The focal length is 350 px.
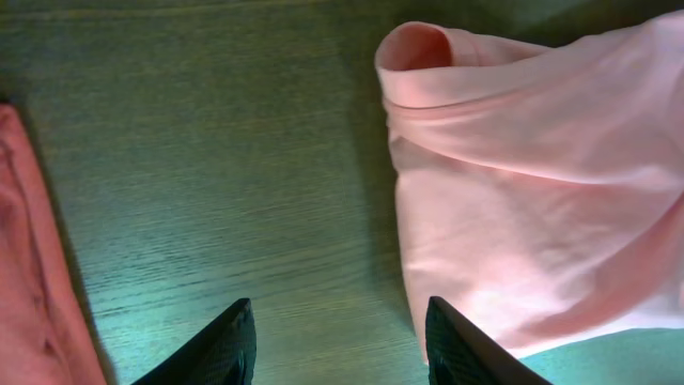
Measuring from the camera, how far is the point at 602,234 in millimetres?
217

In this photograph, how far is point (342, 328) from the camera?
0.24 meters

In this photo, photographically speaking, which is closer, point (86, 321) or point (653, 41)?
point (653, 41)

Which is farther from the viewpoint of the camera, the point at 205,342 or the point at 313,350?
the point at 313,350

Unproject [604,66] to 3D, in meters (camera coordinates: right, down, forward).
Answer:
(0.137, -0.066, 0.181)

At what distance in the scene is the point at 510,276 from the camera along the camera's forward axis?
0.709ft

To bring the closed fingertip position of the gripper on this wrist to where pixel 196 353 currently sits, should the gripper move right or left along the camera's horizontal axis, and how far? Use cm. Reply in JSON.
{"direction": "left", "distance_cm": 2.7}

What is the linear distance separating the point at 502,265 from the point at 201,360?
19.5 cm

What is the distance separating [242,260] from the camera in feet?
0.70

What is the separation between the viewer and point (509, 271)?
21.5 centimetres

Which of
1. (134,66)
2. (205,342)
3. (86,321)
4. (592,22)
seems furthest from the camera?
(86,321)

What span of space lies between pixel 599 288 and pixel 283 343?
0.22 metres

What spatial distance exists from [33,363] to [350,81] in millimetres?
235

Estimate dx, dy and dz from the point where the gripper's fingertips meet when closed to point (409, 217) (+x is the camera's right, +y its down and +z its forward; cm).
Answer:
(3.8, -2.0, 10.1)

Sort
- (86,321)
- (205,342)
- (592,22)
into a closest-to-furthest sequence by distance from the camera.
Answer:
(205,342)
(592,22)
(86,321)

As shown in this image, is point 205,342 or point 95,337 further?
point 95,337

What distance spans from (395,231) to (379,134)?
0.06 meters

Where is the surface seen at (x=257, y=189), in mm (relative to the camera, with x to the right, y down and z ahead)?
(-49, -2, 197)

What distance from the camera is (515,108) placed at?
18.0 cm

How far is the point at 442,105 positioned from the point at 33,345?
256 mm

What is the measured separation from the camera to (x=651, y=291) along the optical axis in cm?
23.2

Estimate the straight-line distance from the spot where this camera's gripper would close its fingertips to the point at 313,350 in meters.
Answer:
0.17

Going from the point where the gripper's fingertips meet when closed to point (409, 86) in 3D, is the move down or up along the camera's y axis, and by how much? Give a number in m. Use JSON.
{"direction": "up", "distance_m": 0.085}

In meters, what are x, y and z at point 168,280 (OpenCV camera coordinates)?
(-0.107, 0.054, 0.211)

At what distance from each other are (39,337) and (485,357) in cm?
24.1

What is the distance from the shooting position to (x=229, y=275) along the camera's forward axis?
0.708ft

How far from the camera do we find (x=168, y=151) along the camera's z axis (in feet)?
0.60
